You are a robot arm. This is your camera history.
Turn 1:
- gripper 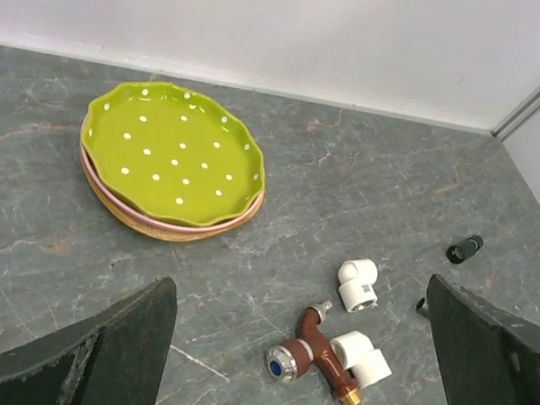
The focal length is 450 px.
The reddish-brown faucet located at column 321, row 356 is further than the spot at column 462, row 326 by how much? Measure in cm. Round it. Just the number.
33
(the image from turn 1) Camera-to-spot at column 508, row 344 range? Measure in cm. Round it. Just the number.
8
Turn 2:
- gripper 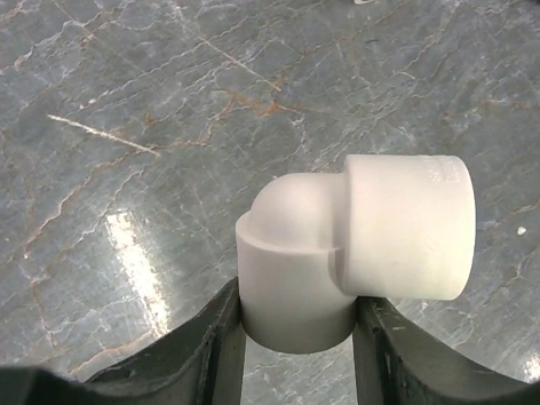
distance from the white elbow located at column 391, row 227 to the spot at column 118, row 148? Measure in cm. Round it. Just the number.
22
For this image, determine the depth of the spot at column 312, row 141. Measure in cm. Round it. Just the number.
31
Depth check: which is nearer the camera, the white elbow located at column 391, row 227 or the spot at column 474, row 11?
white elbow located at column 391, row 227
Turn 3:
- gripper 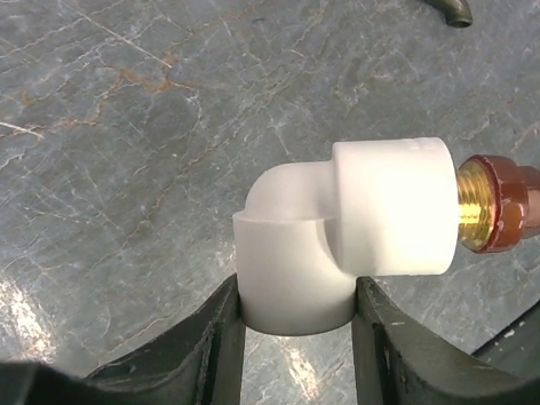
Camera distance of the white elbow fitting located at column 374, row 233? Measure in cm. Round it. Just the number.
11
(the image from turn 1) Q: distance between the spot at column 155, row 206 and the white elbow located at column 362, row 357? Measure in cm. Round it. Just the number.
26
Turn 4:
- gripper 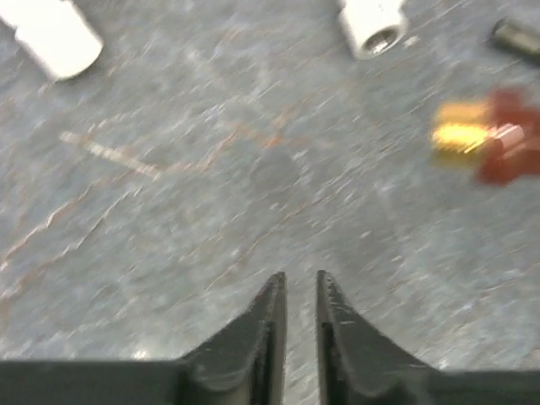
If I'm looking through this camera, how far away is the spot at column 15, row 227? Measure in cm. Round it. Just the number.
28
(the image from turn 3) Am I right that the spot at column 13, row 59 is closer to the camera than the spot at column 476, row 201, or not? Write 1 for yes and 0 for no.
0
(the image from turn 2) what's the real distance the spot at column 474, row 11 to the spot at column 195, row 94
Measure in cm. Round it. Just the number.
21
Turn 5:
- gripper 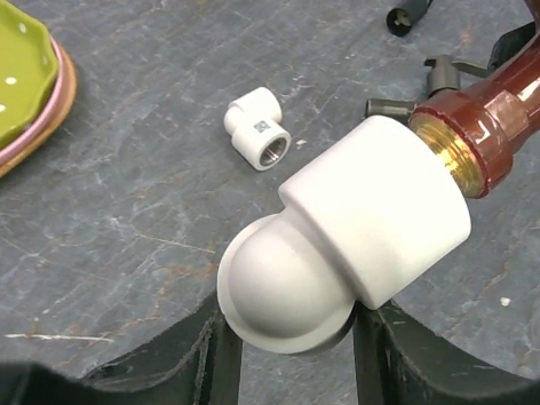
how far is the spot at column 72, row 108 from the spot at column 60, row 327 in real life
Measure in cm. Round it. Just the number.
19
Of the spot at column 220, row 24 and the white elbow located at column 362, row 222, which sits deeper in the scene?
spot at column 220, row 24
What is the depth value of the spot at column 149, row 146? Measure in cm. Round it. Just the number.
38
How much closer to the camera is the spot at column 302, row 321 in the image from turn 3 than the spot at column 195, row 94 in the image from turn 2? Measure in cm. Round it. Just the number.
17
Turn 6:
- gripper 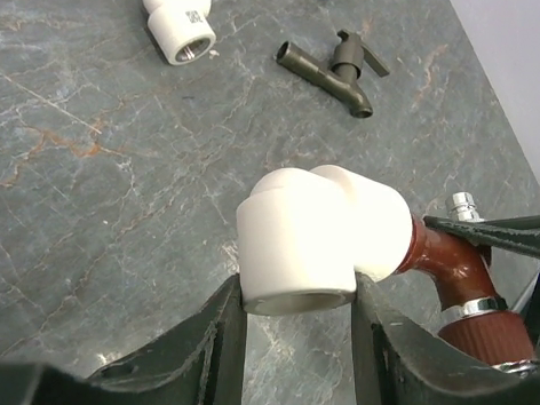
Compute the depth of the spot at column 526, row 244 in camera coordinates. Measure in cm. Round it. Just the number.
18
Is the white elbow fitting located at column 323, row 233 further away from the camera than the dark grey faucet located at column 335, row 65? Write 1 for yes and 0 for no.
0
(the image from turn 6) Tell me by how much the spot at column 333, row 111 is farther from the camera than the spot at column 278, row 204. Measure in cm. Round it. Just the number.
30
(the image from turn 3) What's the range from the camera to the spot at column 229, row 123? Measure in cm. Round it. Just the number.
31
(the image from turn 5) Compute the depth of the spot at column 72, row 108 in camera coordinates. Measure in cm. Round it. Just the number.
40
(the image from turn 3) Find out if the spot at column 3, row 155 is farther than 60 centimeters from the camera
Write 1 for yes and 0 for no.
0
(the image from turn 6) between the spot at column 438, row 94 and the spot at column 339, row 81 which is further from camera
spot at column 438, row 94
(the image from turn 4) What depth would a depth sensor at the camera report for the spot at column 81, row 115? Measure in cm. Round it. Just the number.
30
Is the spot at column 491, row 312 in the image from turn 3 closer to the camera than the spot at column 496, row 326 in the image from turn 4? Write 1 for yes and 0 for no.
0
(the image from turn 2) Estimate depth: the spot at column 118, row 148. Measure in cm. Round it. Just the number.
29
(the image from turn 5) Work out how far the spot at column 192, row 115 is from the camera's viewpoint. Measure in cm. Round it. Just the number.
40
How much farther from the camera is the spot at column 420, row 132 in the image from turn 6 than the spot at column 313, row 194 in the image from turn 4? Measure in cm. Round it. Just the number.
21
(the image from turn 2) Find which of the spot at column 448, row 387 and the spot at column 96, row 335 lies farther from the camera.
spot at column 96, row 335
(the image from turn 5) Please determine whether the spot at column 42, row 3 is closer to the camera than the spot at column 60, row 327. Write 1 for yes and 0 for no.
0
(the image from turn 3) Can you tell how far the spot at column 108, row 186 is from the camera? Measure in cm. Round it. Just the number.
28
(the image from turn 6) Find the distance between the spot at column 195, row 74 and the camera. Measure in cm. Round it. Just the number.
34
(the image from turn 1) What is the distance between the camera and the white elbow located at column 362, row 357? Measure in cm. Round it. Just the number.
45
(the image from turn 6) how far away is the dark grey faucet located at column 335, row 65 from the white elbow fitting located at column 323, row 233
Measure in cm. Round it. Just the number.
33
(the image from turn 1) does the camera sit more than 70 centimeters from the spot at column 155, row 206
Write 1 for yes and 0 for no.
0
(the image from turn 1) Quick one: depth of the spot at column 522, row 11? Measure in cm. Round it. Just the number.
71
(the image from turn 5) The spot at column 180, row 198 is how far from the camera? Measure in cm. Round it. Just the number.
35
